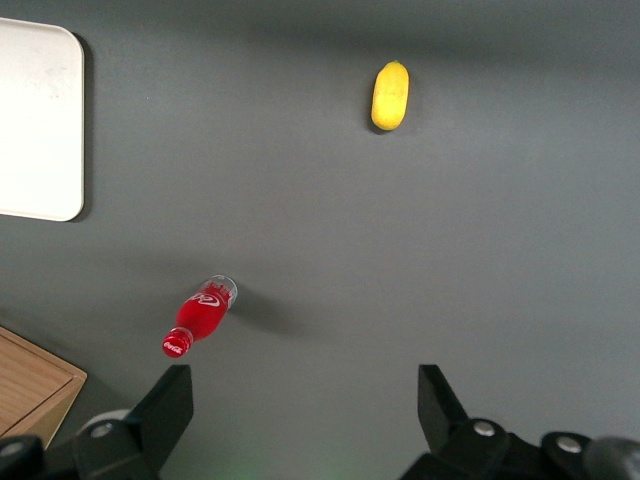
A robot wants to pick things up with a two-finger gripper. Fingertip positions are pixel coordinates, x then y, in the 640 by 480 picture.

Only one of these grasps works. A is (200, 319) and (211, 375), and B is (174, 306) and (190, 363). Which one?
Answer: B

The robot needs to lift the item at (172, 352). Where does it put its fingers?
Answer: [[165, 323], [200, 348]]

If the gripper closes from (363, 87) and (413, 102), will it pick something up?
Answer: Yes

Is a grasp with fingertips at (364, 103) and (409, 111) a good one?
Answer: Yes

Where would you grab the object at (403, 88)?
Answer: [[365, 95], [411, 99]]

